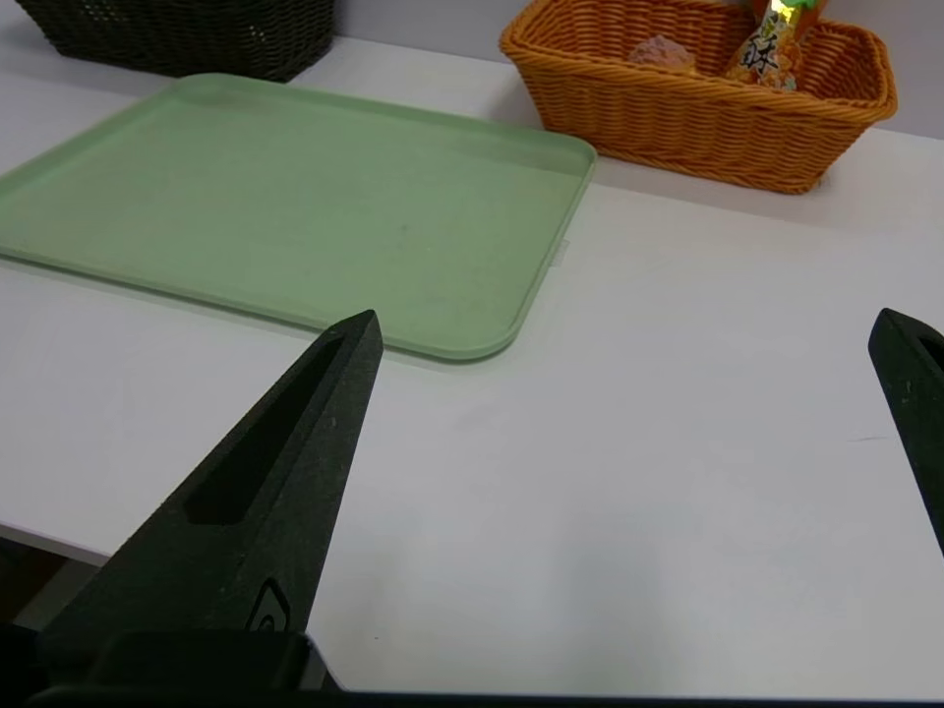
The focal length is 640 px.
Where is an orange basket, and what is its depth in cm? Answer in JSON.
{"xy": [702, 109], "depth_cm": 46.4}
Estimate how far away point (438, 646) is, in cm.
24.9
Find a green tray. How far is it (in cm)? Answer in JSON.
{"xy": [259, 206], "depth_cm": 44.6}
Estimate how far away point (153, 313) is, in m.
0.369
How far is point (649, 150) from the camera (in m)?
0.517
